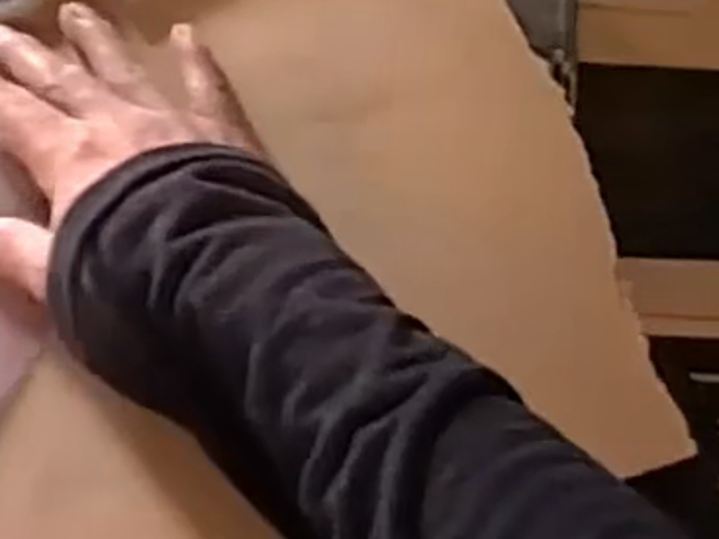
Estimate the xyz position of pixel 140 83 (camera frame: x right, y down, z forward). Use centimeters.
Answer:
(-8.1, -7.0, 45.7)

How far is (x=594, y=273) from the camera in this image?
0.44 m

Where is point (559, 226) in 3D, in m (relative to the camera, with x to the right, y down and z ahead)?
(0.073, -0.016, 0.436)

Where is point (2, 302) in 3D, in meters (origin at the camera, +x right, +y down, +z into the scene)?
(-0.124, 0.010, 0.445)

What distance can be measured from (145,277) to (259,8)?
0.14 metres

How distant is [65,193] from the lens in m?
0.41

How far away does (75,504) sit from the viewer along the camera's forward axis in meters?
0.44

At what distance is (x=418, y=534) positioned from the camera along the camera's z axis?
1.100 feet

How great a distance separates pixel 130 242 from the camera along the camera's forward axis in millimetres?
394

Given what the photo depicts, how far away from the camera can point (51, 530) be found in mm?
436

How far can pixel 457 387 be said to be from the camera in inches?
13.60

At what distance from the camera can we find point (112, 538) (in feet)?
1.42

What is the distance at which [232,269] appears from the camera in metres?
0.38

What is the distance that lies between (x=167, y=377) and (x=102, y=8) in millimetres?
165

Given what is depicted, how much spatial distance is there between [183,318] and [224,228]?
0.100 ft

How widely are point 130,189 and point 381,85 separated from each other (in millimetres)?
111
